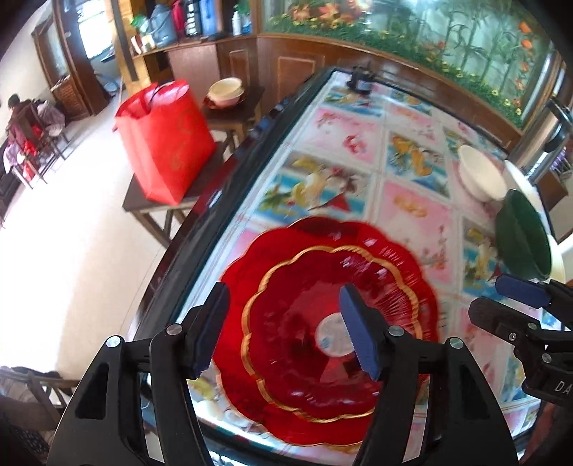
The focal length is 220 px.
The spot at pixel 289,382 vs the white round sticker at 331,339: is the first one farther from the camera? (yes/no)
no
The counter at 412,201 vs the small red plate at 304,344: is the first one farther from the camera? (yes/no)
yes
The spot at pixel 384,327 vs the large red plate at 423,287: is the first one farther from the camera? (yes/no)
no
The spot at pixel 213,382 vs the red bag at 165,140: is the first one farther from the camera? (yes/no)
no
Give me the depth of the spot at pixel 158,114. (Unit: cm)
35
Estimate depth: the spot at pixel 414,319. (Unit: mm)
165
